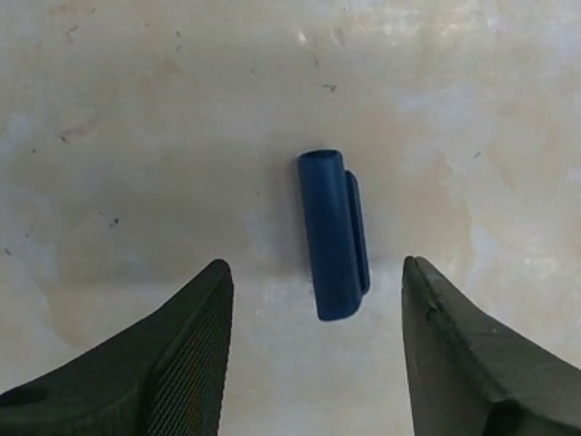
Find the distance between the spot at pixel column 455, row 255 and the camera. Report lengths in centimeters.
17 centimeters.
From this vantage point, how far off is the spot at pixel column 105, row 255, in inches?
7 inches.
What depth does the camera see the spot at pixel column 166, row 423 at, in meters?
0.09 meters.
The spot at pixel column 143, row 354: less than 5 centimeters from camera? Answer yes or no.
No.
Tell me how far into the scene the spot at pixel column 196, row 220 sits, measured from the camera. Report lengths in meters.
0.16 meters.
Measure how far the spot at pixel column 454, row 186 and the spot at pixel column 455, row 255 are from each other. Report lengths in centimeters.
2 centimeters.
